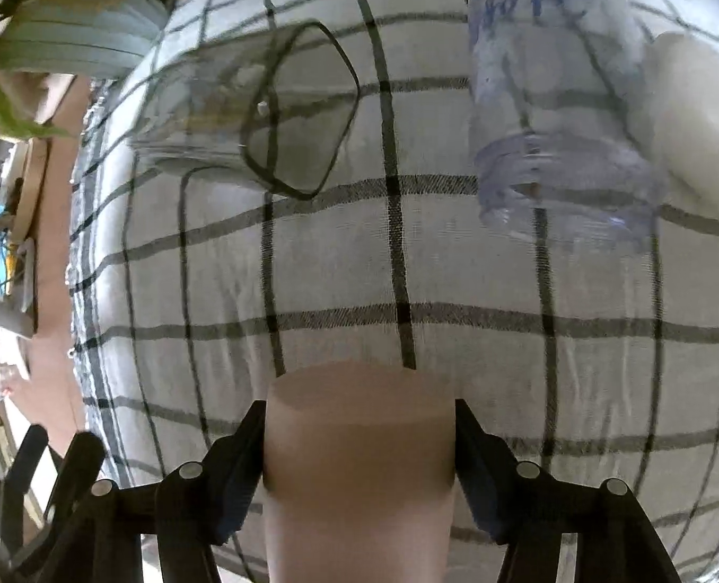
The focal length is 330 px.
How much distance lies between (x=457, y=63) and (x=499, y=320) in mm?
119

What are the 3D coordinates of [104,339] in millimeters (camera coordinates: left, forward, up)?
(201, 196, -33)

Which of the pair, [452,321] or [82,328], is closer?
[452,321]

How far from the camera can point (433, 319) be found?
12.6cm

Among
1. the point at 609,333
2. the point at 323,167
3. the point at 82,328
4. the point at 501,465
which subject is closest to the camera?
the point at 501,465

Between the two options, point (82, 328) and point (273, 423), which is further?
point (82, 328)

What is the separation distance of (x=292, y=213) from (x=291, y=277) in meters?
0.029

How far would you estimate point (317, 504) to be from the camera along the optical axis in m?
0.073

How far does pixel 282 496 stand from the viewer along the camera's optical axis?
7.8cm

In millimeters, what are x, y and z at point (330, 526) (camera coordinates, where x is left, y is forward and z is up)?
(8, 71, -63)

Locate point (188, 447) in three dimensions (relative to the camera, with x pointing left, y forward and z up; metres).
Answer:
(0.109, 0.169, -0.096)

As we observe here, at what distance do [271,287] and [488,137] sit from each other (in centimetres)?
11.7

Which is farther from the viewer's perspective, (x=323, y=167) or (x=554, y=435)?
(x=323, y=167)

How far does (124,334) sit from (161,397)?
5.6 cm

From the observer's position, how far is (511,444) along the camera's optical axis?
11.5 centimetres

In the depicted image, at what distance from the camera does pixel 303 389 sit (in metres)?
0.092

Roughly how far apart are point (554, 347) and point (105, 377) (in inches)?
11.86

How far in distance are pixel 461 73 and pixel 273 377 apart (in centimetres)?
16.9

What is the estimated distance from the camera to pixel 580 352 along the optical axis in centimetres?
10.7

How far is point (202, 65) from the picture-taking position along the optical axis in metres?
0.098

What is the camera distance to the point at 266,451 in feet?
0.283

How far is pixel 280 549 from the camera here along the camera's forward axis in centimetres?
7.5

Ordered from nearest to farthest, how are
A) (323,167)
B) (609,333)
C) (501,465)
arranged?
(501,465)
(609,333)
(323,167)
